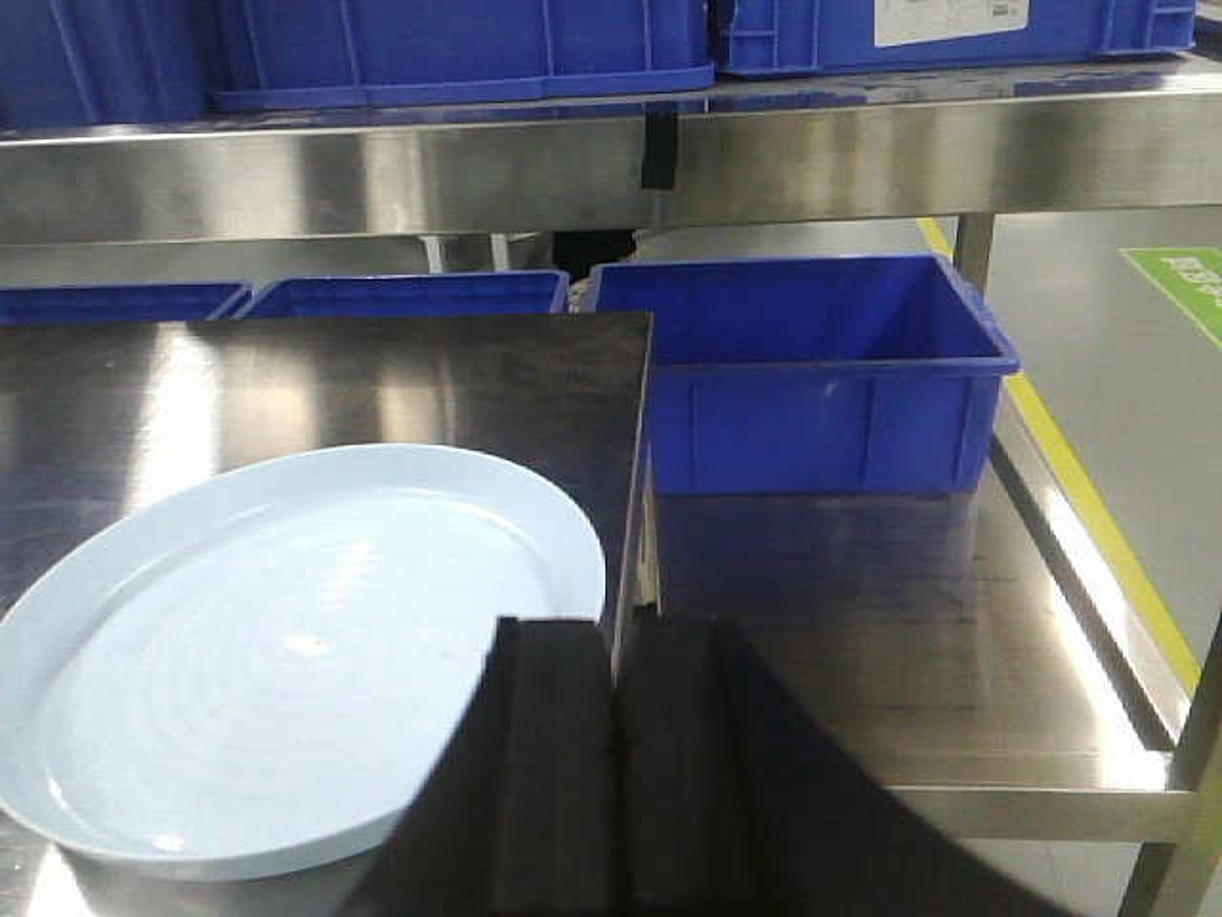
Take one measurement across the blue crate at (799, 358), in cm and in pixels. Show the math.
True size ~ 29.5 cm
Opposite edges: (799, 261), (801, 492)
Size in pixels = sqrt((801 - 799)**2 + (492 - 261)**2) = 231 px
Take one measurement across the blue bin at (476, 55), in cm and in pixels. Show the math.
True size ~ 33.2 cm
Opposite edges: (230, 55), (707, 55)
Size in pixels = 707 - 230 = 477 px
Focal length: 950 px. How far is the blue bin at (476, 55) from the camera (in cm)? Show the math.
Depth = focal length * true size / size in pixels = 950 * 33.2 / 477 = 66.1 cm
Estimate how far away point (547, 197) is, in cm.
51.6
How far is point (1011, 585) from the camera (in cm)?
95.4
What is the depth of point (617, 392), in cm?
45.2
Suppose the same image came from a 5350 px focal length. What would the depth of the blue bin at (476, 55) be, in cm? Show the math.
Depth = focal length * true size / size in pixels = 5350 * 33.2 / 477 = 372.4 cm
